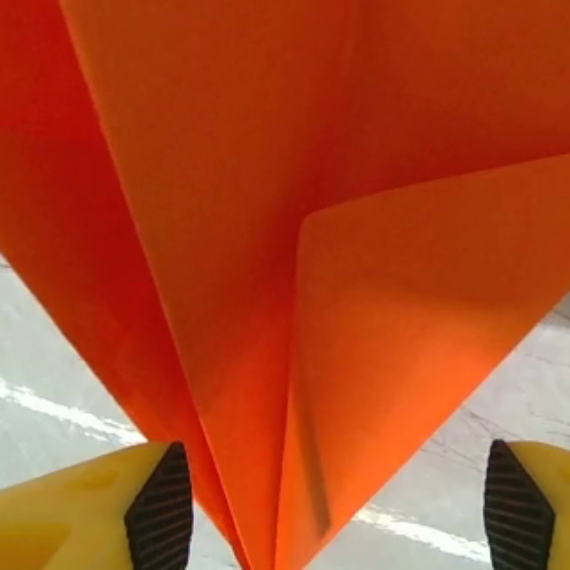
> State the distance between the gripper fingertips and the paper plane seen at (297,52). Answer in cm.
Measured at the fingertips, my distance to the paper plane seen at (297,52) is 5.7 centimetres.
